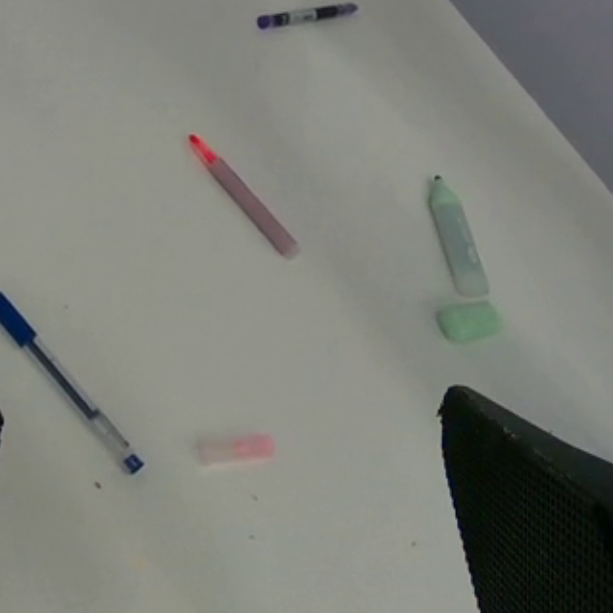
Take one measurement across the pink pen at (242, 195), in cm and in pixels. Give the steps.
Actual span ≈ 10.4 cm
Edges: (190, 135), (294, 254)
Span in pixels = √((294 − 190)² + (254 − 135)²) = 158 px
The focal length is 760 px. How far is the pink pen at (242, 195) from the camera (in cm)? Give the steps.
Distance = focal length × actual span ÷ span in pixels = 760 × 10.4 ÷ 158 = 50.0 cm
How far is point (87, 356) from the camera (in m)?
0.389
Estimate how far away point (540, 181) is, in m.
0.640
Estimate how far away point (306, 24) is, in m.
0.616
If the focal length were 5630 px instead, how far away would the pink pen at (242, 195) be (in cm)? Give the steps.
Distance = focal length × actual span ÷ span in pixels = 5630 × 10.4 ÷ 158 = 370.6 cm
